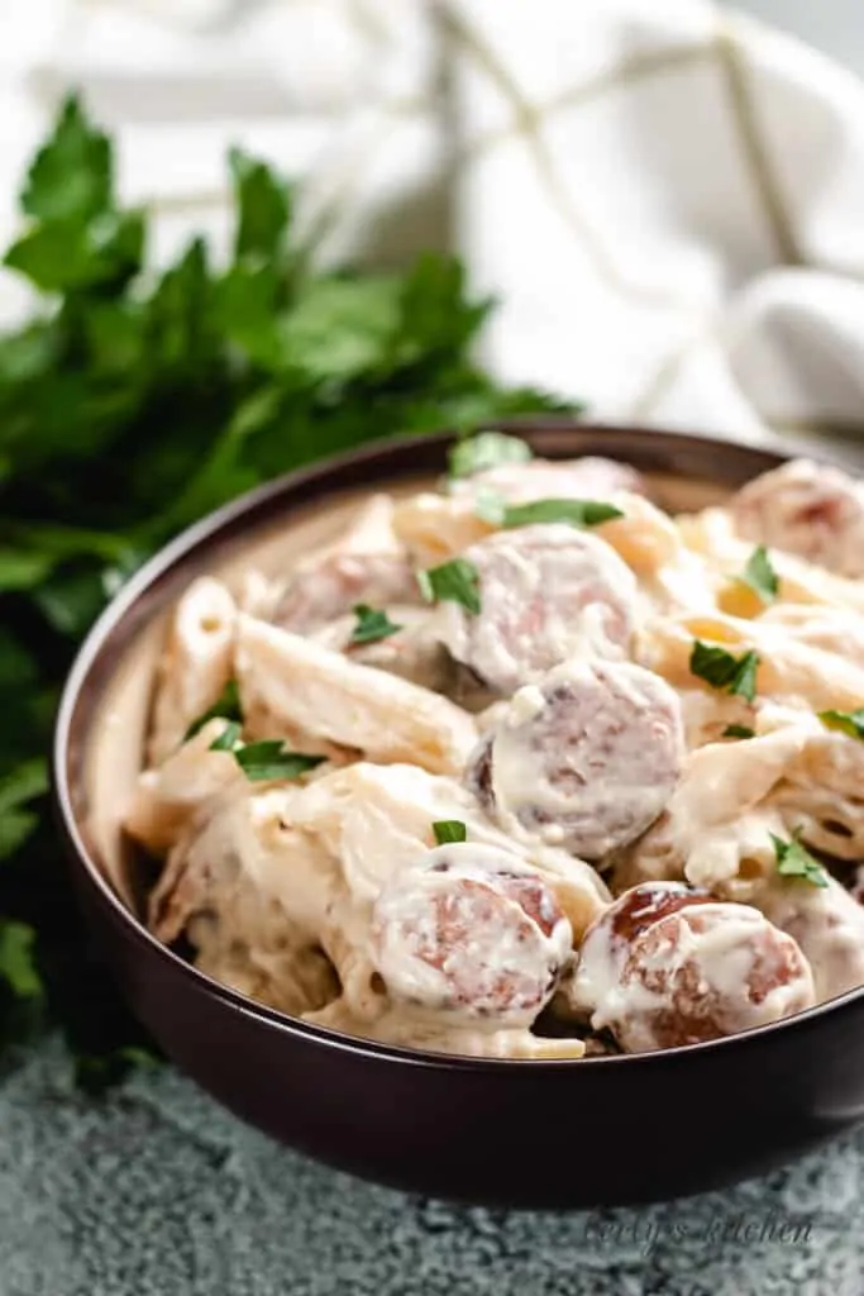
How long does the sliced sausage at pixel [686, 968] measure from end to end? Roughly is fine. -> At its longest, the sliced sausage at pixel [686, 968] measures roughly 4 cm.
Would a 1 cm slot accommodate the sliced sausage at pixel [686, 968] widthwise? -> No.
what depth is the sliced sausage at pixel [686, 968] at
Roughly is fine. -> The sliced sausage at pixel [686, 968] has a depth from the camera of 45 cm.
